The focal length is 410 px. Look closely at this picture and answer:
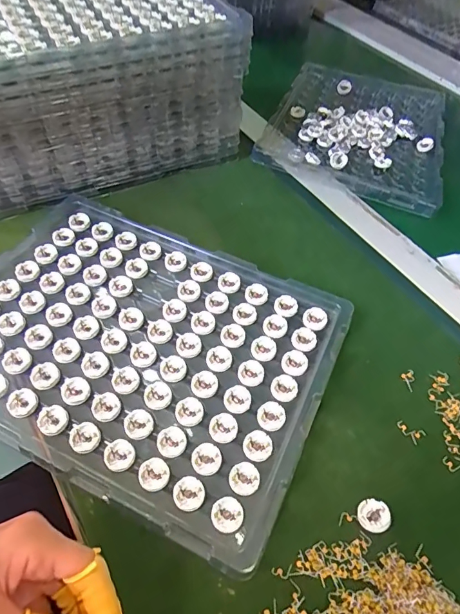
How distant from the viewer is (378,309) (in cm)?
42.8

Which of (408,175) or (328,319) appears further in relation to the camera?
(408,175)

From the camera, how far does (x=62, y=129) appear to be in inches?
16.99

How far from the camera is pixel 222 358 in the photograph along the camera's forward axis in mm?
379

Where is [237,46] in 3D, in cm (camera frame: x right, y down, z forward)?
(0.8, -27.9, 44.4)

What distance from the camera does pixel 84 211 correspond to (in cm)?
48.9

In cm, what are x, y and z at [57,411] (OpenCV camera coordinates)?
(-14.2, 8.5, 34.1)

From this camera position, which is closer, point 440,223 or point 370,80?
point 370,80

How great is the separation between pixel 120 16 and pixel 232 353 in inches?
14.64

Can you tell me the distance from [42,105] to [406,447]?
18.02 inches

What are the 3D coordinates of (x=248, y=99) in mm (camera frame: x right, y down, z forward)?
(42, -479, 959)

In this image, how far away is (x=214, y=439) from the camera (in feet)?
1.102

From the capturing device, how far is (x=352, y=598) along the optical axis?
282mm

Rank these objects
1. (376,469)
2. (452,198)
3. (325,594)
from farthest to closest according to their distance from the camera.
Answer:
(452,198) → (376,469) → (325,594)

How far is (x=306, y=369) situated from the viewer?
37.7 cm

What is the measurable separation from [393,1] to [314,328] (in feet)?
3.393

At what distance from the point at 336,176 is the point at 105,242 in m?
0.318

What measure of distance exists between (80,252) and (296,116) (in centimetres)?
40.8

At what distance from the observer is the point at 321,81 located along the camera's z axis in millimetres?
748

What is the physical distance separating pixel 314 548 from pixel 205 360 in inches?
6.69

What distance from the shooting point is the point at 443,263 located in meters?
0.498

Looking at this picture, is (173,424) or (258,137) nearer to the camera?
(173,424)

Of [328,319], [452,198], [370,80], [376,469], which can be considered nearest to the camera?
[376,469]
